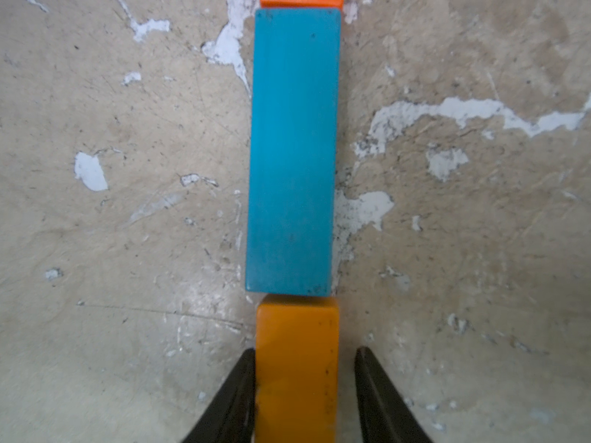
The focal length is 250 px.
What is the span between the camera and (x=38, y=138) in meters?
0.107

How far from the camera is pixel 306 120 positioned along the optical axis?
0.275 feet

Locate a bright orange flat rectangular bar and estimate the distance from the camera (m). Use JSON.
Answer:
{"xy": [297, 365], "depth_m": 0.084}

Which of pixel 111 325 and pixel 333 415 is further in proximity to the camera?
pixel 111 325

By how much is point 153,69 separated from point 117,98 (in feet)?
0.061

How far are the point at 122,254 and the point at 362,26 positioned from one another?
0.128m

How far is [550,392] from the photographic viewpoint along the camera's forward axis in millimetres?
92

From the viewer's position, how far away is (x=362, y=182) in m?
0.096

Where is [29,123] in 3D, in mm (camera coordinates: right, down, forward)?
(-111, -38, 108)

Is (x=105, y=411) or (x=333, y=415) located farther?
(x=105, y=411)

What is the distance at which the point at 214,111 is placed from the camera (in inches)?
3.98

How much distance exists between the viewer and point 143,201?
0.341 feet

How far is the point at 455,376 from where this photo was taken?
0.310 ft

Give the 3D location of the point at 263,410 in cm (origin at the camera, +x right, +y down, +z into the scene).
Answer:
(-1.1, 6.0, 8.5)

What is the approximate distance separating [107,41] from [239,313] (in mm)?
117

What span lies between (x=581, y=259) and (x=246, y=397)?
0.428 feet

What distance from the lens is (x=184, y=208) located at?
0.103 metres
